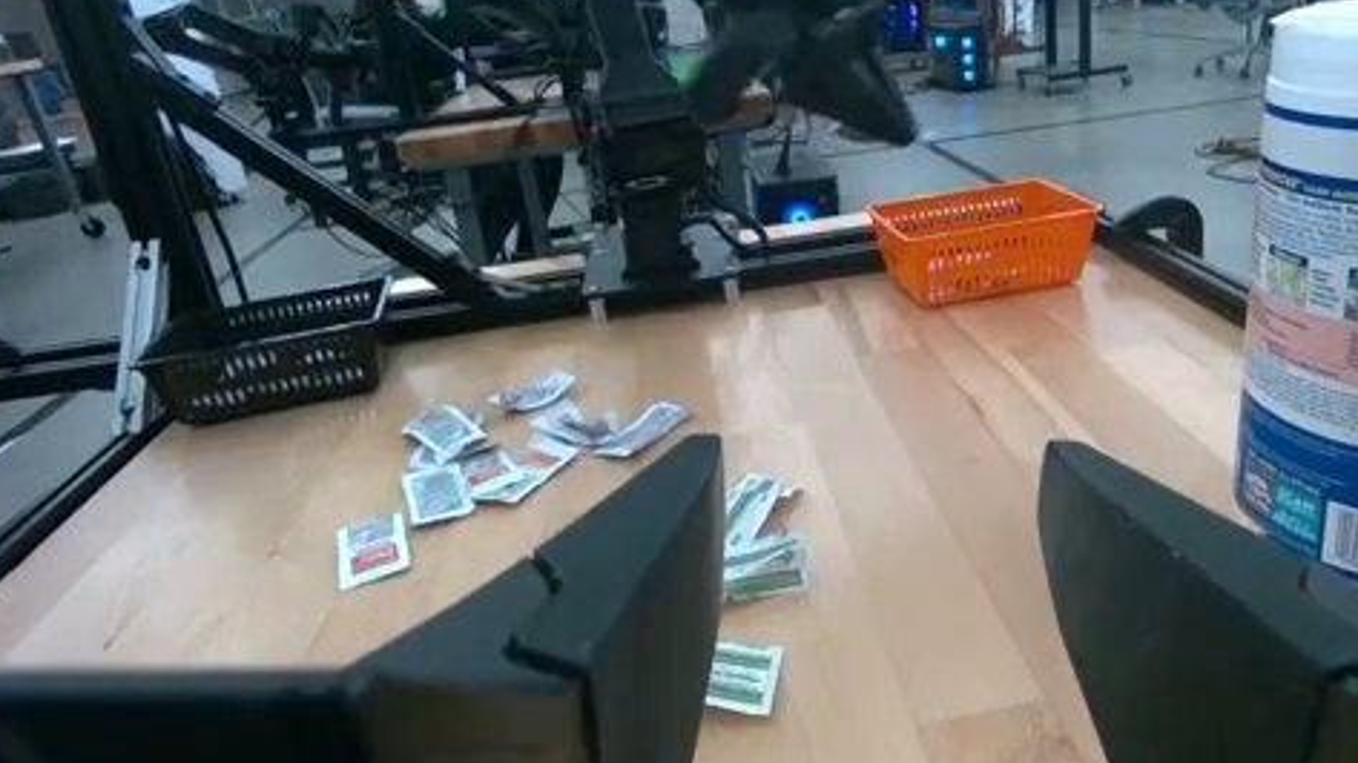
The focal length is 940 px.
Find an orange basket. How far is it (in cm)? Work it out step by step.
Pixel: (986, 242)
Endpoints: (886, 258), (1096, 224)
Apparent span = √((1096 − 886)² + (258 − 224)²) = 213 px
Actual span ≈ 15.7 cm
Depth = focal length × actual span ÷ apparent span = 940 × 15.7 ÷ 213 = 69.3 cm
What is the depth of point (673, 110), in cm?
70.1
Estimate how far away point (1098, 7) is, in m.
5.011
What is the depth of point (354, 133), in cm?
216.9
